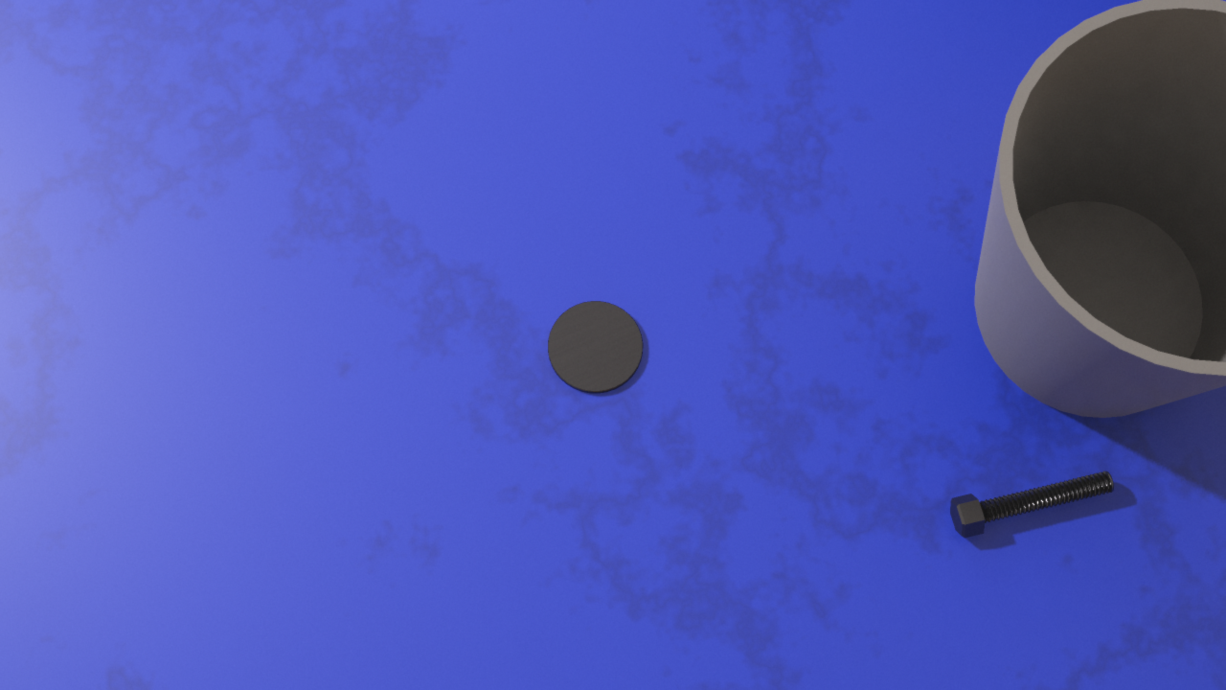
The picture puts the spot at pixel x=1156, y=142 at a depth of 0.411m.
The range from the camera to the bolt at x=1033, y=499 is 0.411m.
Between the coin at x=595, y=347 and the spot at pixel x=1106, y=1, the distance is 0.182m.
In camera coordinates, the cup at x=1113, y=215 has a depth of 0.438m.
The coin at x=595, y=347 lies at roughly 0.428m from the camera.
The depth of the spot at pixel x=1216, y=88 is 0.387m.
